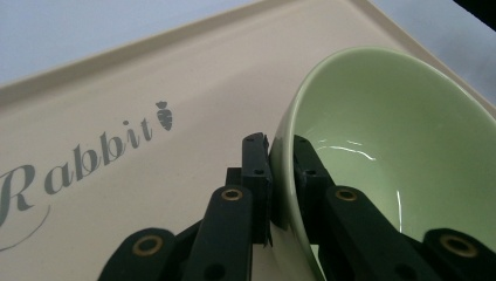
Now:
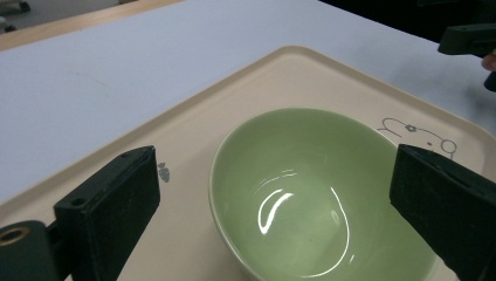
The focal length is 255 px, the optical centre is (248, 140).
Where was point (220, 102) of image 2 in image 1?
[244, 34]
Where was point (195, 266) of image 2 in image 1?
hidden
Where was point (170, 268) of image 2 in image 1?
hidden
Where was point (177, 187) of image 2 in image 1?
[181, 140]
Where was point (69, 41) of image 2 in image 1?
out of view
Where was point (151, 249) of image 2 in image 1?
[141, 222]
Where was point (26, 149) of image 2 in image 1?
out of view
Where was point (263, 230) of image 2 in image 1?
hidden
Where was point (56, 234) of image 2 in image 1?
on the gripper
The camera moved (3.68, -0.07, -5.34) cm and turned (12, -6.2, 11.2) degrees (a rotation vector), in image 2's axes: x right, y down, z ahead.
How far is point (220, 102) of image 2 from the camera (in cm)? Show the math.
In image 1: (244, 34)
Lens distortion: small
Corrected for the turn = (244, 34) rotated by (-12, 6.2, -11.2) degrees = (257, 92)
Parallax in x = 257 − 220 = 37 px
Pixels from centre = 257 − 248 = 9 px
Depth = (focal length × move right − pixels from centre × move ahead) ÷ parallax = (255 × 3.68 − 9 × (-5.34)) ÷ 37 = (938.4 − (-48.06)) ÷ 37 = 986.46 ÷ 37 = 26.7 cm
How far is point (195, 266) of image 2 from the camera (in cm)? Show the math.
In image 1: hidden, so can't triangulate
Estimated depth ≈ 16.3 cm
